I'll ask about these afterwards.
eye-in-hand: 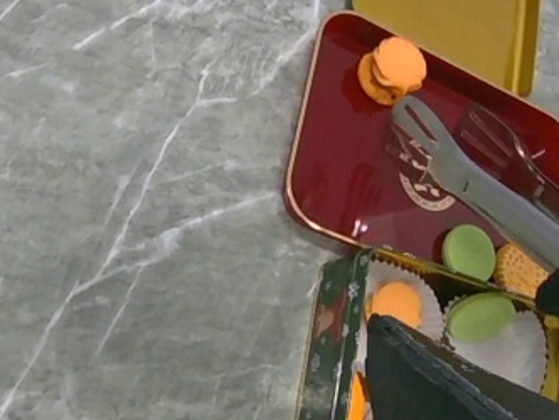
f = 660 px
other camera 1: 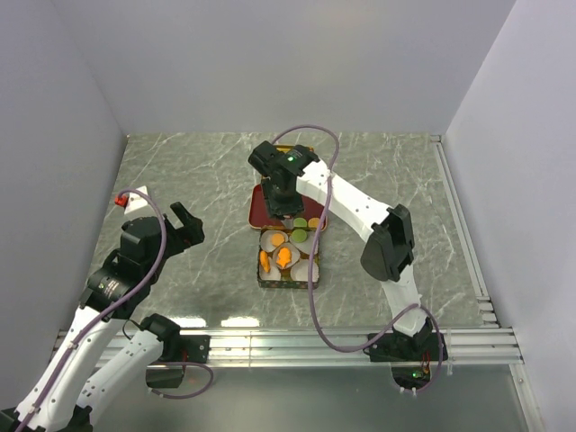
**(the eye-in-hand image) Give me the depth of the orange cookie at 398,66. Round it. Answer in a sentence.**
In camera coordinates, the orange cookie at 398,66 has a depth of 0.48 m.

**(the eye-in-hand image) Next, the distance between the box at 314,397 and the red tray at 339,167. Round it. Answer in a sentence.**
The Euclidean distance from the box at 314,397 to the red tray at 339,167 measures 0.16 m.

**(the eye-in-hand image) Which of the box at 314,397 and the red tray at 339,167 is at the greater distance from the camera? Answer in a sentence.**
Between the red tray at 339,167 and the box at 314,397, the one that lies farther from the camera is the red tray.

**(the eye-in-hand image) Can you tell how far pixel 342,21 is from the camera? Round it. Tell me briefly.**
The camera sees pixel 342,21 at a depth of 0.48 m.

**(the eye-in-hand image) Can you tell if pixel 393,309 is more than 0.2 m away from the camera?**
Yes

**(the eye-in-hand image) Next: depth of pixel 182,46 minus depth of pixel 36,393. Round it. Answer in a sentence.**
Measured from the camera, pixel 182,46 sits behind pixel 36,393 by 0.10 m.

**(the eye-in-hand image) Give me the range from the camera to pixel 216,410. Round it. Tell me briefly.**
In camera coordinates, pixel 216,410 has a depth of 0.38 m.

